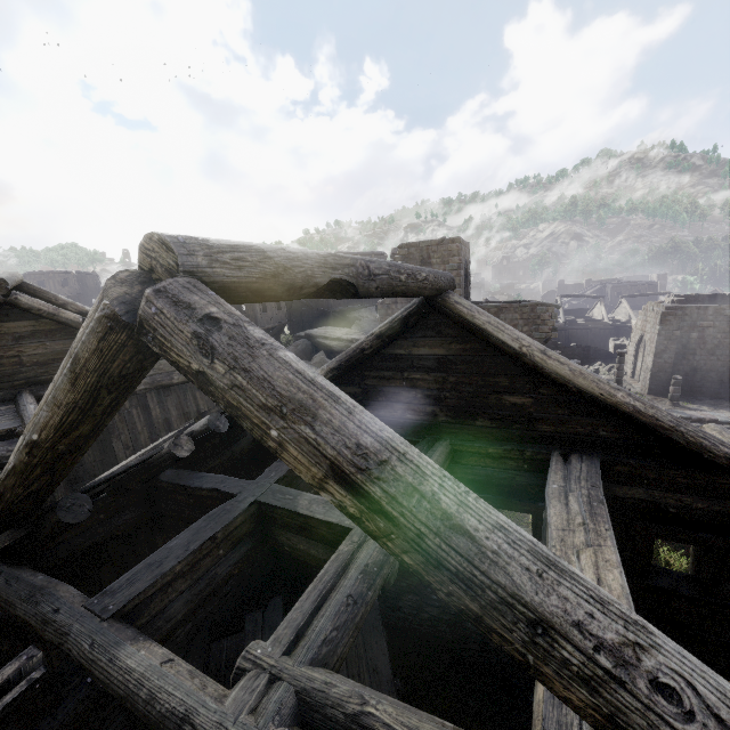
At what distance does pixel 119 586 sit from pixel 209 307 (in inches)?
141

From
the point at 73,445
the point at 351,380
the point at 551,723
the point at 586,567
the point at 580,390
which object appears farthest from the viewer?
the point at 351,380

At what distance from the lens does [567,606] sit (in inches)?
52.7

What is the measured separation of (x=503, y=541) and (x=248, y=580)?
363 inches

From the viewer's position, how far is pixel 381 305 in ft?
87.7

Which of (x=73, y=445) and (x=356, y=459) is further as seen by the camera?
(x=73, y=445)

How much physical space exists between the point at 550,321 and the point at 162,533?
79.2 ft

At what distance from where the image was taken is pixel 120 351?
2072mm

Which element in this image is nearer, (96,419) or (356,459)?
(356,459)

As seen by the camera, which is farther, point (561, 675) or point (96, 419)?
point (96, 419)

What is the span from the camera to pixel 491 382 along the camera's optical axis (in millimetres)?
5934

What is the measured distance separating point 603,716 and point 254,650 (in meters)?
2.65

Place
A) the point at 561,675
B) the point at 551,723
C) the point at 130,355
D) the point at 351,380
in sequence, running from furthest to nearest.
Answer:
the point at 351,380 > the point at 551,723 > the point at 130,355 > the point at 561,675

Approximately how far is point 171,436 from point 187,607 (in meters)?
2.12

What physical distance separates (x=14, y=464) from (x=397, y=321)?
16.4 feet

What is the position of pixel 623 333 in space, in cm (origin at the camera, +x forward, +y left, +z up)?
(4484, -3174, 385)

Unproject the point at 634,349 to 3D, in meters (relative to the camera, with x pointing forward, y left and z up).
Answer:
(32.16, -23.77, 1.36)

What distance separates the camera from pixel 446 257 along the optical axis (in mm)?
24328

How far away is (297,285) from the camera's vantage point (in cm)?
289

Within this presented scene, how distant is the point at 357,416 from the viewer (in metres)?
1.67

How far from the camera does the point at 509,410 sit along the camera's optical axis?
5.88 metres

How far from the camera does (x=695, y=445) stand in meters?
4.74

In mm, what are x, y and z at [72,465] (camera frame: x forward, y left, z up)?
(3098, 2483, -857)
